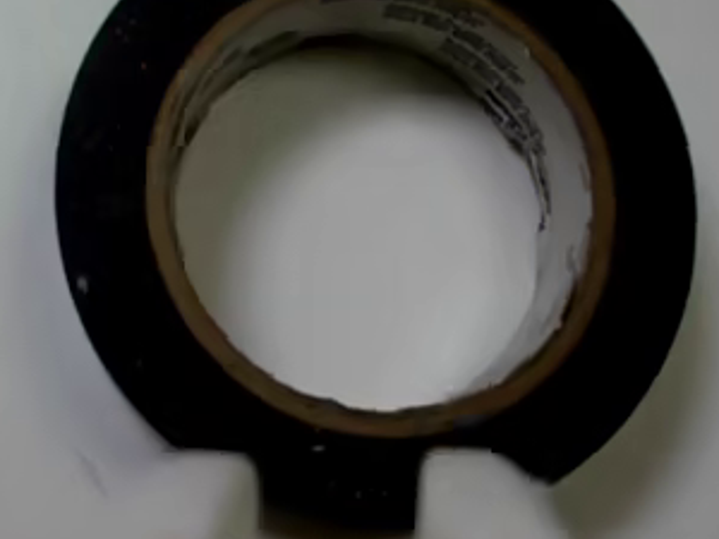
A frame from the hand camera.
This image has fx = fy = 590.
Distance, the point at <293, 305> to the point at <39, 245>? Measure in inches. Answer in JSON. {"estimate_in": 3.1}
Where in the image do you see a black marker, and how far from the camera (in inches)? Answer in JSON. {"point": null, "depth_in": null}
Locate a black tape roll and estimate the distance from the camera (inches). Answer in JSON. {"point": [113, 219], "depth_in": 6.2}
